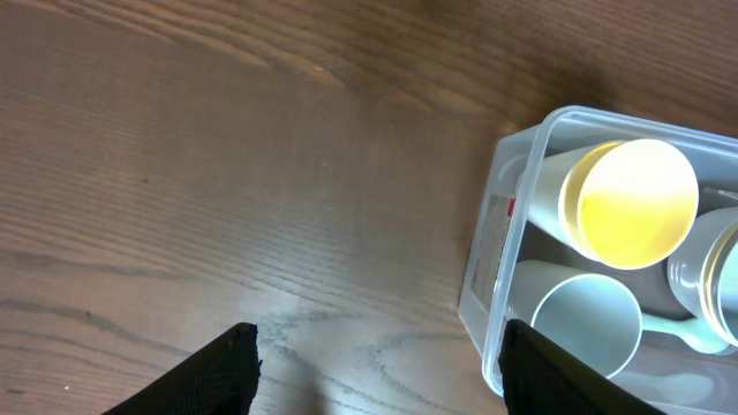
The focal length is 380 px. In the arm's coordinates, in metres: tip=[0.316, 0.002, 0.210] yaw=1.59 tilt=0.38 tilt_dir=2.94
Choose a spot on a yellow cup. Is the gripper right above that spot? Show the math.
Yellow cup: pixel (629, 202)
Going straight down, the gripper lands at: (348, 226)
Offset right in the picture: about 0.174 m
Offset up in the picture: about 0.028 m
Picture right, in the arm's axes = (cos(yaw), sin(yaw)) = (cos(1.59), sin(1.59)) = (-0.019, 1.000)
Picture up, in the arm's axes = (-sin(yaw), cos(yaw)) = (-1.000, -0.019)
Move = offset right * picture right + offset up * picture up = 0.174 * (-0.019, 1.000) + 0.028 * (-1.000, -0.019) = (-0.031, 0.173) m
Target = tip + move = (0.316, 0.002) + (-0.031, 0.173) = (0.285, 0.175) m
Distance to move = sqrt((-0.031)^2 + 0.173^2) = 0.176 m
Lined up (within 0.02 m)? 0.176 >= 0.02, so no
